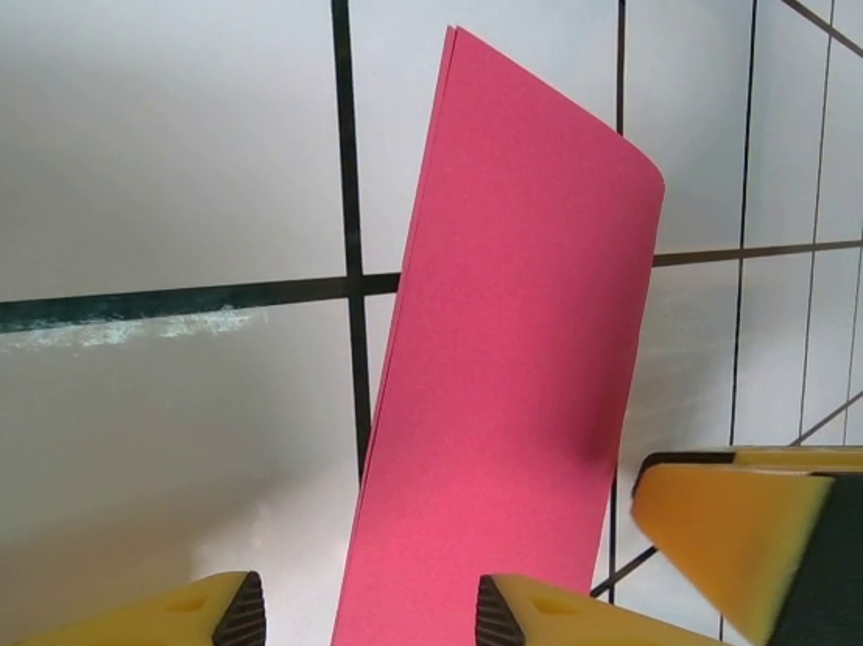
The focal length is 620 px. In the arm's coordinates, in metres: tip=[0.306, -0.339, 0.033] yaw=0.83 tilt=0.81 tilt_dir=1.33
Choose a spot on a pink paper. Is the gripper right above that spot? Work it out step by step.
Pink paper: pixel (531, 242)
Spot straight below the gripper: (282, 556)
Gap right in the image ≈ 0.072 m
Gap up in the image ≈ 0.060 m
Image right, in the arm's axes = (cos(yaw), sin(yaw)) = (cos(0.83), sin(0.83)) = (0.675, 0.738)
Image up, in the arm's axes = (-sin(yaw), cos(yaw)) = (-0.738, 0.675)
Move = gap right * image right + gap up * image up = 0.072 * (0.675, 0.738) + 0.060 * (-0.738, 0.675) = (0.004, 0.094) m
Target = tip + move = (0.306, -0.339) + (0.004, 0.094) = (0.310, -0.245) m
Length of the move = sqrt(0.004^2 + 0.094^2) = 0.094 m
Lined up (within 0.02 m)? 0.094 >= 0.02, so no
